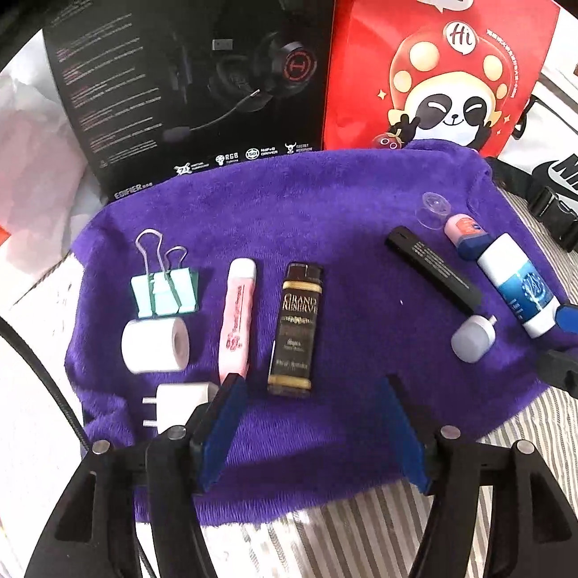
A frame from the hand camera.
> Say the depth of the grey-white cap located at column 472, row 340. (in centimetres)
13.9 centimetres
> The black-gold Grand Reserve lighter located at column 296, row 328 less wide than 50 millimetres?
Yes
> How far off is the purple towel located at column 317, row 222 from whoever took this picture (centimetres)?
19.2 centimetres
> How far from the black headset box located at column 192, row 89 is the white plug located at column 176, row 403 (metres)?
0.206 metres
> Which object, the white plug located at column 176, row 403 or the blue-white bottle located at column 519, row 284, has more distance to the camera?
The blue-white bottle
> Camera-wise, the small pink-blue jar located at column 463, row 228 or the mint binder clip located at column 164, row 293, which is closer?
The mint binder clip
